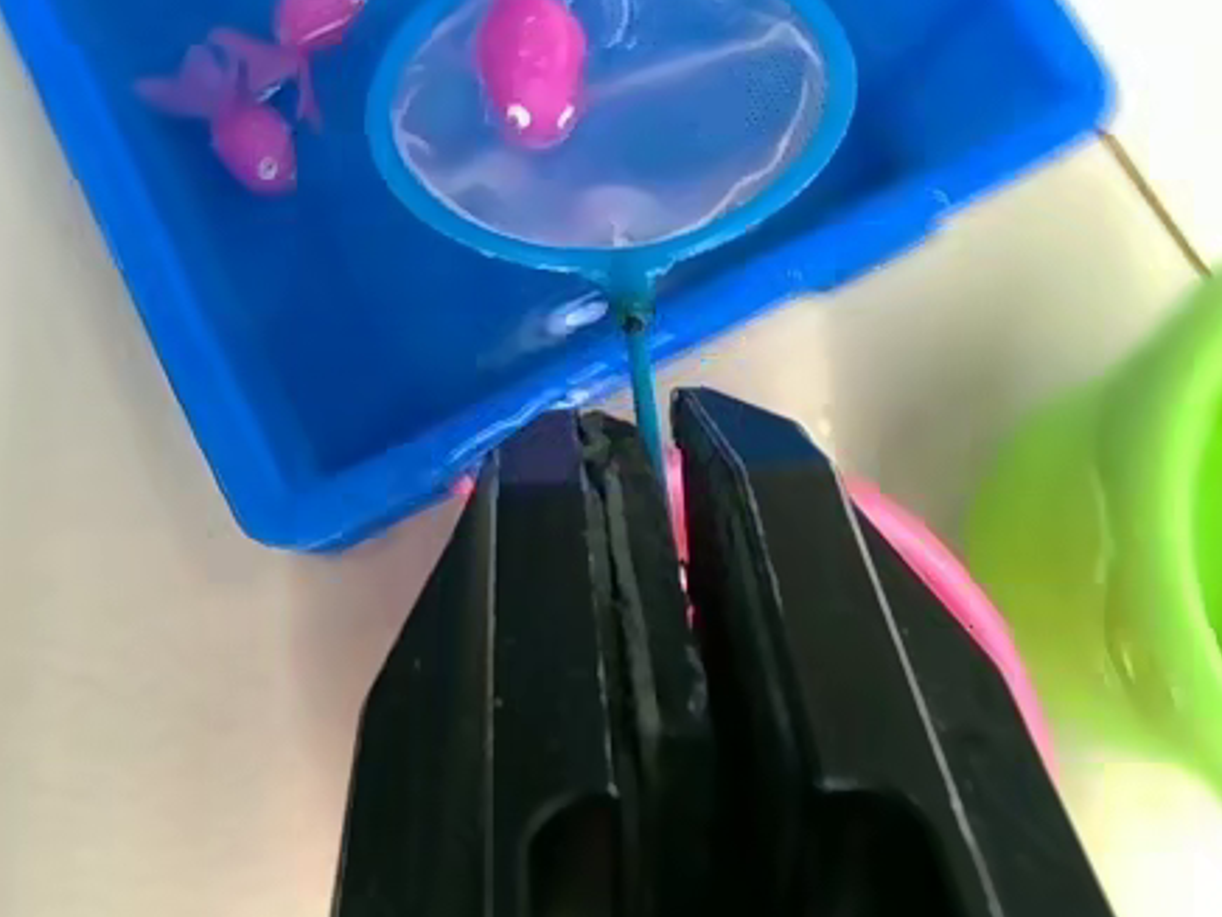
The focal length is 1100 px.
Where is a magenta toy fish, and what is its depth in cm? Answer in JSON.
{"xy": [250, 136], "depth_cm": 23.9}
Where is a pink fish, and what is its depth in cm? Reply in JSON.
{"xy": [531, 37], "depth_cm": 18.0}
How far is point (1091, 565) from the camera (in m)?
0.19
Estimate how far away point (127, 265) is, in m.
0.20
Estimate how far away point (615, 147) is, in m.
0.17
